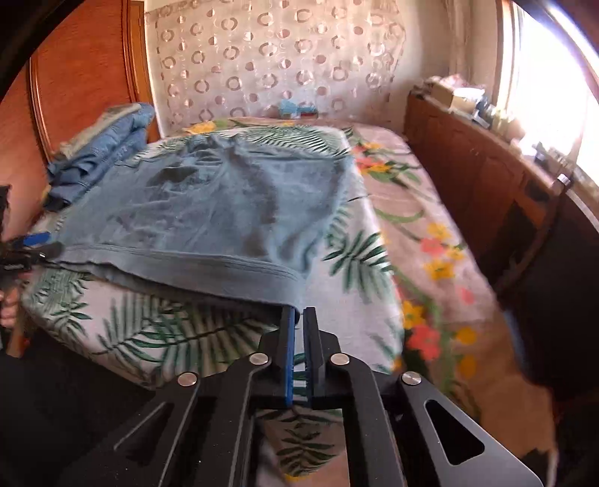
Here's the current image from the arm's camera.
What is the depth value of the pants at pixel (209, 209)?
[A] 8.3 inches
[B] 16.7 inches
A
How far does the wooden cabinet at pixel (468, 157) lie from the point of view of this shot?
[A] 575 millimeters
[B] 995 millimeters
B
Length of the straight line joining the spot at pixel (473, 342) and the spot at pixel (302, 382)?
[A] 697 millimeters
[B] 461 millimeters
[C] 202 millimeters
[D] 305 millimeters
B
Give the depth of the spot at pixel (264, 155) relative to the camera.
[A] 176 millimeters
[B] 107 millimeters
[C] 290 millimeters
C
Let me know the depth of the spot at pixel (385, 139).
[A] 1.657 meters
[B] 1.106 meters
B
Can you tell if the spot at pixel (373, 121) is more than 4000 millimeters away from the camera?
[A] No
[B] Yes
A
